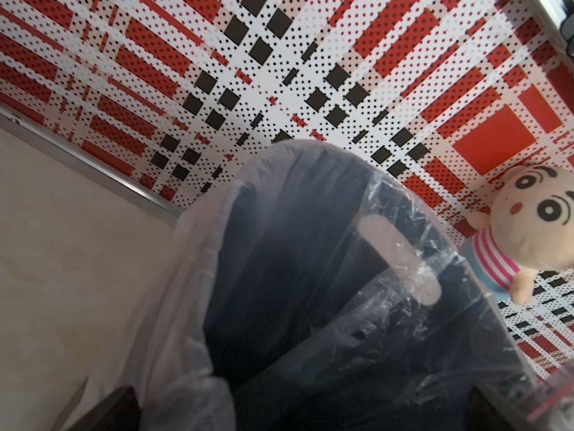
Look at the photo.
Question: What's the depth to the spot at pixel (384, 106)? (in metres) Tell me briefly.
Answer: I'd say 0.387 m.

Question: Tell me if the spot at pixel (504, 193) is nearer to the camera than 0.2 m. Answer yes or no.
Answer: No.

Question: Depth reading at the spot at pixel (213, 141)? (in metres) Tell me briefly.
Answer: Roughly 0.443 m from the viewpoint.

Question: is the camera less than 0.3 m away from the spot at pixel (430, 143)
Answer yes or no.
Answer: No.

